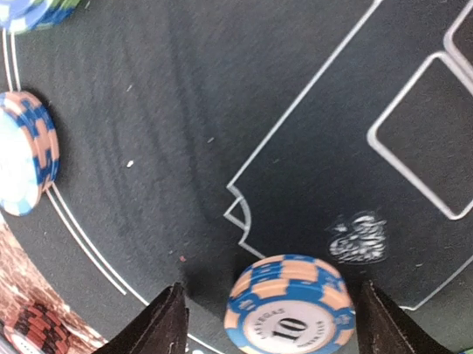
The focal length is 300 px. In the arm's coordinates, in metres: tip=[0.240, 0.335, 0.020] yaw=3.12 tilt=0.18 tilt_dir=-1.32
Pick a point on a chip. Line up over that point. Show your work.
Chip: at (290, 307)
Spot straight below the gripper: (272, 302)
Offset right in the image ≈ 0.006 m
Offset up in the image ≈ 0.012 m
Image right, in the arm's axes = (cos(yaw), sin(yaw)) = (cos(3.12), sin(3.12)) = (-1.000, 0.022)
Image up, in the arm's axes = (-sin(yaw), cos(yaw)) = (-0.022, -1.000)
Move = offset right × image right + offset up × image up = 0.006 × (-1.000, 0.022) + 0.012 × (-0.022, -1.000) = (-0.006, -0.012) m
Goal = tip + move = (0.240, 0.335) + (-0.006, -0.012) = (0.234, 0.323) m
Length of the move = √((-0.006)² + (-0.012)²) = 0.013 m
Lined up to begin with (within 0.02 m)? 0.013 < 0.02, so yes
